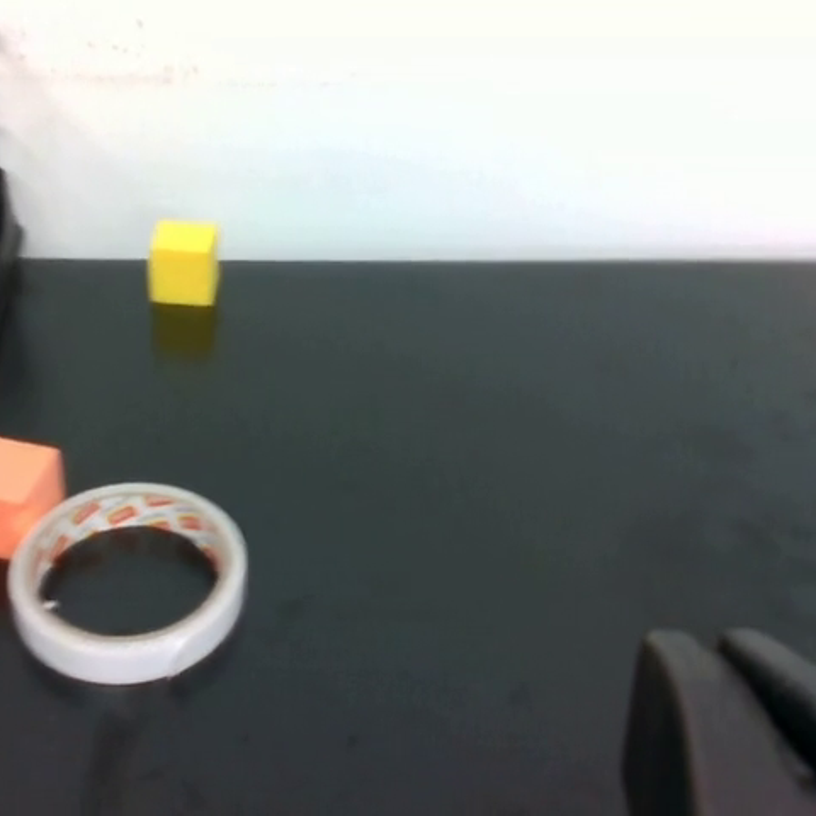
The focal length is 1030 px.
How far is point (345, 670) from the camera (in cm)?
41.6
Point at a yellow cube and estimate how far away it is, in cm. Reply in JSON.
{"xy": [184, 267], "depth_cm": 59.9}
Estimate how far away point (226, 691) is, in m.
0.405
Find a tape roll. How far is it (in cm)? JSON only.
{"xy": [85, 655], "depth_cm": 39.6}
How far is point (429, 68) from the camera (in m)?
0.623
